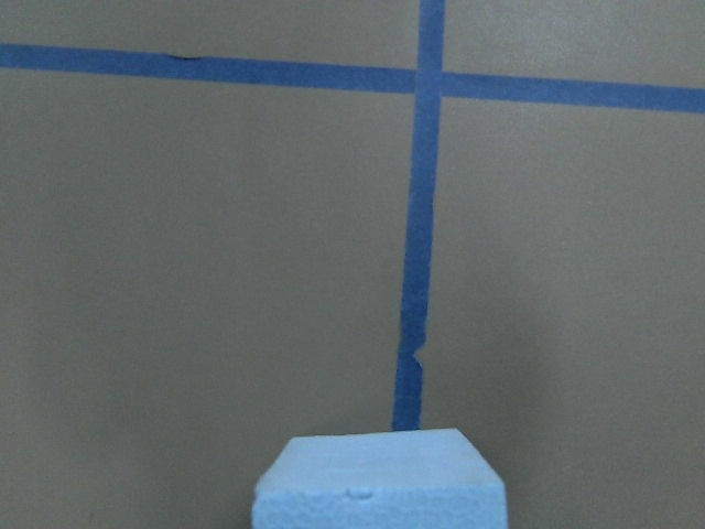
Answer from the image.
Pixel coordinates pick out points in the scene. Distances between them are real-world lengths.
Q1. What distance is there between point column 204, row 168 and point column 36, row 499? Tell me briefly.
A1. Around 134 mm.

Q2. Find the distance between point column 204, row 168 and the camera. Answer in a sentence.
A2. Point column 204, row 168 sits about 194 mm away.

Q3. Estimate how far from the lens point column 378, row 398 is. Answer in a sentence.
A3. The depth is 185 mm.

Q4. How far off is point column 172, row 115 from whoever took this picture? Tell me briefly.
A4. 196 mm from the camera.

Q5. How far off is point column 36, row 499 from whoever took this picture? Tell me briefly.
A5. About 181 mm.

Q6. Say the depth of point column 334, row 317. Answer in a sentence.
A6. Point column 334, row 317 sits about 187 mm away.

Q7. Point column 172, row 115 to point column 378, row 398, how far? Tell me briefly.
A7. Around 133 mm, point to point.

